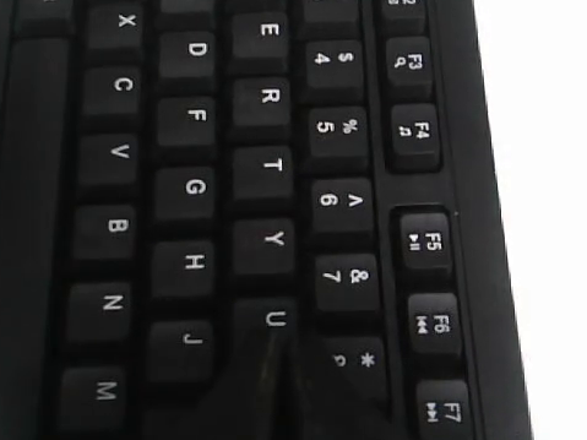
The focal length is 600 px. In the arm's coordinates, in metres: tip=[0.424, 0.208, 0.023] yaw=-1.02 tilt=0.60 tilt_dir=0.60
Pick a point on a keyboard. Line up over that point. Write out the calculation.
Keyboard: pixel (193, 157)
Going straight down, the gripper lands at: (282, 401)
Error right in the picture ≈ -0.023 m
Error up in the picture ≈ 0.058 m
Picture right, in the arm's axes = (cos(yaw), sin(yaw)) = (cos(-1.02), sin(-1.02)) = (0.523, -0.852)
Picture up, in the arm's axes = (-sin(yaw), cos(yaw)) = (0.852, 0.523)
Move = error right × picture right + error up × picture up = -0.023 × (0.523, -0.852) + 0.058 × (0.852, 0.523) = (0.037, 0.050) m
New position = tip + move = (0.424, 0.208) + (0.037, 0.050) = (0.461, 0.258) m
Length of the move = √(0.037² + 0.050²) = 0.062 m
Lined up before moving (within 0.02 m)? 0.062 ≥ 0.02, so no
